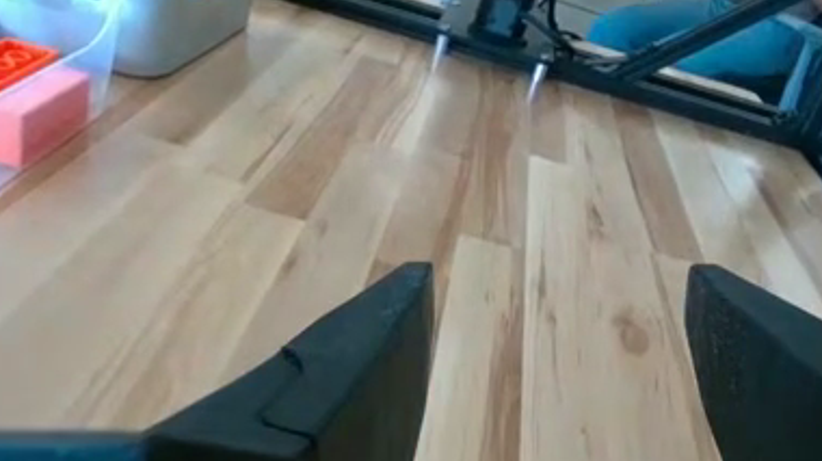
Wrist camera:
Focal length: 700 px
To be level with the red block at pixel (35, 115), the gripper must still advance 259 millimeters.
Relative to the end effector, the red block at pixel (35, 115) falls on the left.
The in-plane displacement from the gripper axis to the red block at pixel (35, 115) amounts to 261 millimeters to the left and 39 millimeters down.
